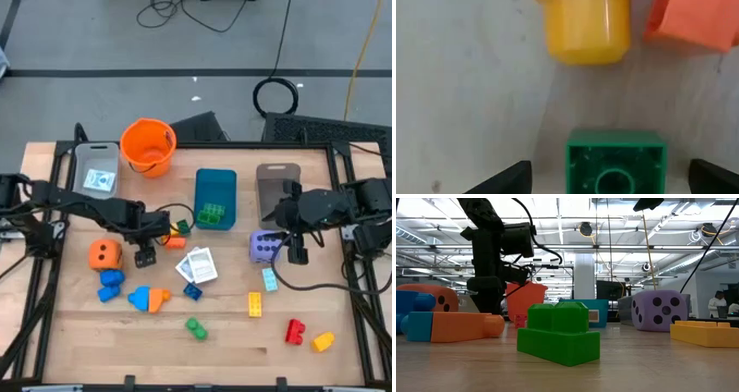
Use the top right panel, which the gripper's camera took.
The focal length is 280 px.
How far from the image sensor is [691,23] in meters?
0.069

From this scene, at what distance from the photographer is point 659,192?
81 millimetres

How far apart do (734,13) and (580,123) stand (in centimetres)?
6.1

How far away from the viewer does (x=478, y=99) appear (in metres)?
0.110

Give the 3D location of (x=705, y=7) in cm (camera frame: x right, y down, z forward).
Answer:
(3.4, -2.2, 6.8)

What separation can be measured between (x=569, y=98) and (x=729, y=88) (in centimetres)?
6.0

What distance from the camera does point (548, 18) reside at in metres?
0.077

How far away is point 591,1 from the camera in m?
0.073

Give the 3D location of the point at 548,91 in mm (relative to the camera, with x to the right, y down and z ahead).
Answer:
(-7, -2, 107)

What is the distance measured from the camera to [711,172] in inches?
3.37

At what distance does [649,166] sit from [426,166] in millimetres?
90

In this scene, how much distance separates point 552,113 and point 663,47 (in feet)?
0.157

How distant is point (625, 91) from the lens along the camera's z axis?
10.4cm

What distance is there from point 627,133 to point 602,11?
4.4cm

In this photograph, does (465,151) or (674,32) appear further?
(465,151)

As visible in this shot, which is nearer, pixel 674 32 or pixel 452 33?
pixel 674 32

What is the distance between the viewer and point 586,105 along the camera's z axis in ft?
0.345

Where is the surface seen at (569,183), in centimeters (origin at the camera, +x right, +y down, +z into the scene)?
(0.1, 2.7, 8.4)

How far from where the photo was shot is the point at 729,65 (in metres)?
0.099

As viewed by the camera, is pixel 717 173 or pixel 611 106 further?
pixel 611 106

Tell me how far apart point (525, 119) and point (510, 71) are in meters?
0.019
